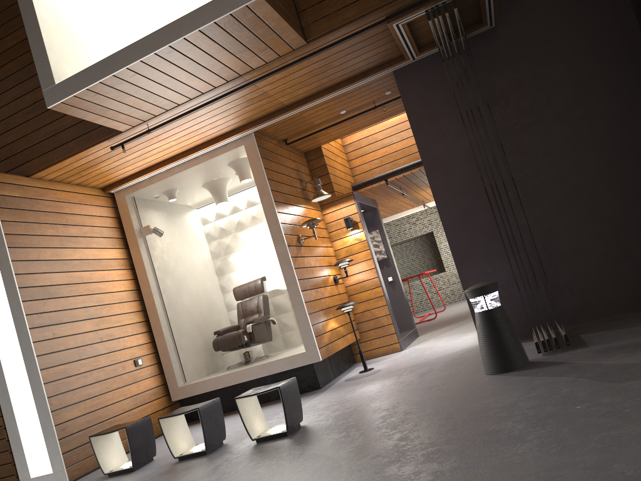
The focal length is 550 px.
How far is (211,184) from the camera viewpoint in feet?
24.3

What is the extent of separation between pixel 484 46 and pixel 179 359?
16.3 ft

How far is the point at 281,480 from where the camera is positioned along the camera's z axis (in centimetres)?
316

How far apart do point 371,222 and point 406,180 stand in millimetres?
1049

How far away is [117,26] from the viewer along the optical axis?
5581 mm

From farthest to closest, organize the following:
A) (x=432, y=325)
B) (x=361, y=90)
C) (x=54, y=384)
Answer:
(x=432, y=325) > (x=361, y=90) > (x=54, y=384)

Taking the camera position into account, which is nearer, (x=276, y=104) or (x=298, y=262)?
(x=276, y=104)

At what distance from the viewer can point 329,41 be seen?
4.81 m

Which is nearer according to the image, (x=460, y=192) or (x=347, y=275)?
(x=460, y=192)

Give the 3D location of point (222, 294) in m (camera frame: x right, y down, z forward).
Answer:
(-1.48, 0.39, 8.38)

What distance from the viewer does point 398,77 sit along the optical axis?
589 centimetres

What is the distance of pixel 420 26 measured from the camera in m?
5.07

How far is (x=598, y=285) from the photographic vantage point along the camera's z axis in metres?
5.33

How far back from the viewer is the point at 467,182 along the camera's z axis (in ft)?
18.7

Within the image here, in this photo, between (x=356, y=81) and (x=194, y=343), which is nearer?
(x=356, y=81)

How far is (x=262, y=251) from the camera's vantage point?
8124 mm

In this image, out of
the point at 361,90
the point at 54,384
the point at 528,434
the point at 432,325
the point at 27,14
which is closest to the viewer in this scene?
the point at 528,434

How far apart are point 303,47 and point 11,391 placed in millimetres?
4178

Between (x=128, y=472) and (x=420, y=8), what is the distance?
4654 mm

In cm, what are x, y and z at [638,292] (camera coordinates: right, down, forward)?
(300, 23, 522)

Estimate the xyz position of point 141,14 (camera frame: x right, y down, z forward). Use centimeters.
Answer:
(-198, -279, 611)

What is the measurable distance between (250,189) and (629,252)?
5.03 m

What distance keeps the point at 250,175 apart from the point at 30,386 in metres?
3.38
